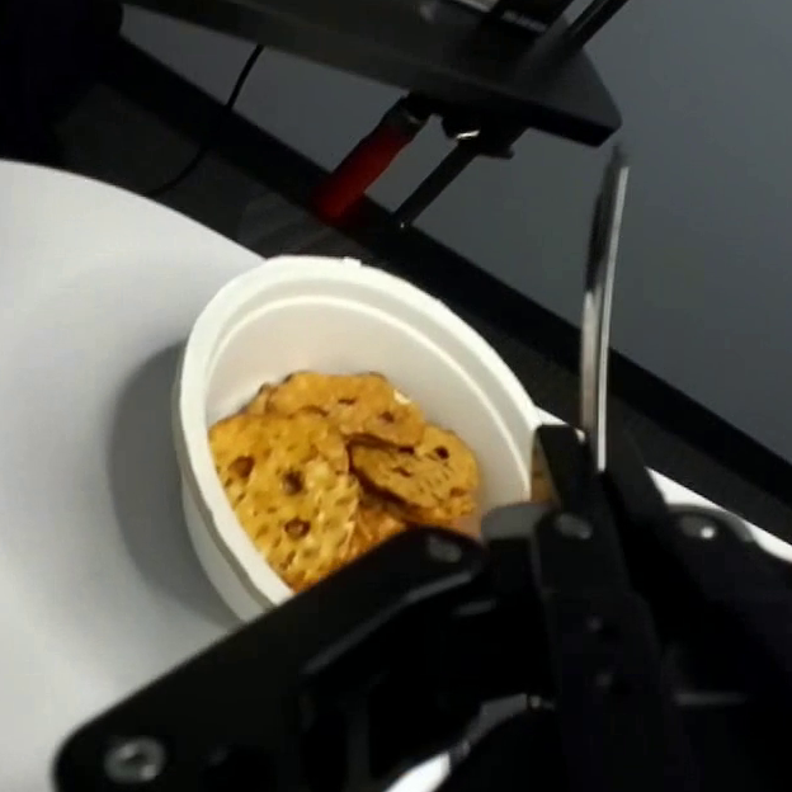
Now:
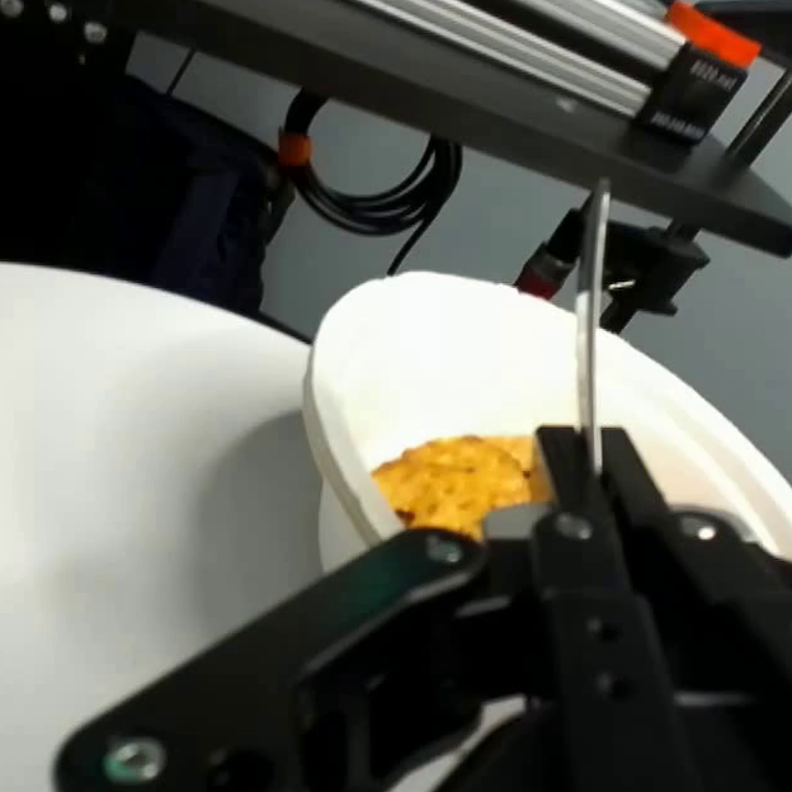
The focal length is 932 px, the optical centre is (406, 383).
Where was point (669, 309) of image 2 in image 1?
[507, 153]
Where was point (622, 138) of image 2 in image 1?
[467, 42]
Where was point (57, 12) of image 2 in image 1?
out of view
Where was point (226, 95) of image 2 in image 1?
out of view
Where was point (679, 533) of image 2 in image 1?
on the gripper
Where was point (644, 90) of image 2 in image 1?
out of view
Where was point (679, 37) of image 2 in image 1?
out of view
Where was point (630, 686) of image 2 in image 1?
on the gripper
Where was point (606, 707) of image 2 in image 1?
on the gripper
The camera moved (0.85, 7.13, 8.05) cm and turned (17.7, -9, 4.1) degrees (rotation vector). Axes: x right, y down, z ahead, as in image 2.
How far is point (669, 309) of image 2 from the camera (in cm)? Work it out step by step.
Same point in image 1: (507, 153)
Lens distortion: small
Corrected for the turn = (507, 153) rotated by (-17.7, 9, -4.1) degrees = (648, 432)
Shift in y = 432 - 309 = 123 px
Pixels from centre = 432 - 383 = 49 px
Depth = (focal length · move down - pixels from centre · move ahead) / shift = (932 · 7.13 - 49 · 8.05) / 123 = (6645.16 - 394.45) / 123 = 6250.71 / 123 = 50.8 cm
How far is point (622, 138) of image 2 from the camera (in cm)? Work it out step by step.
Same point in image 1: (467, 42)
Lens distortion: small
Corrected for the turn = (467, 42) rotated by (-17.7, 9, -4.1) degrees = (596, 332)
Shift in y = 332 - 138 = 194 px
Pixels from centre = 332 - 383 = -51 px
Depth = (focal length · move down - pixels from centre · move ahead) / shift = (932 · 7.13 - (-51) · 8.05) / 194 = (6645.16 - (-410.55)) / 194 = 7055.71 / 194 = 36.4 cm
